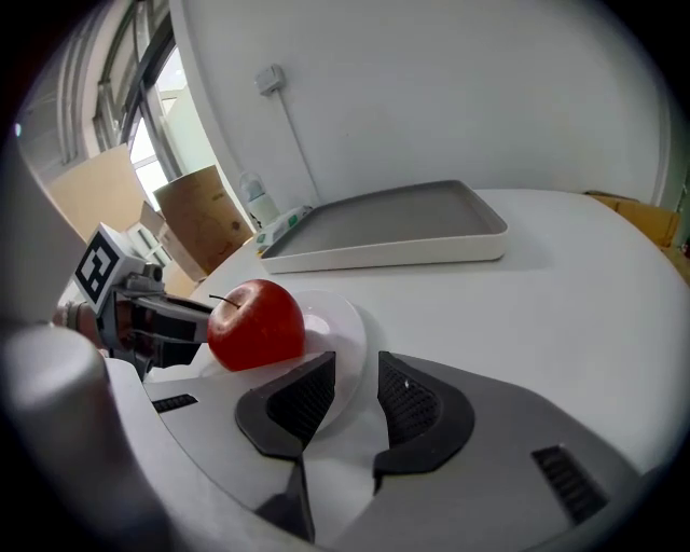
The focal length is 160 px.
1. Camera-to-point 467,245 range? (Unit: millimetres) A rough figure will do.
146
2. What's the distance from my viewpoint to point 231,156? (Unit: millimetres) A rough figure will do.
494
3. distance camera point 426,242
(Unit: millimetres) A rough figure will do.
160
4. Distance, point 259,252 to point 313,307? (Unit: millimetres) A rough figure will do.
335
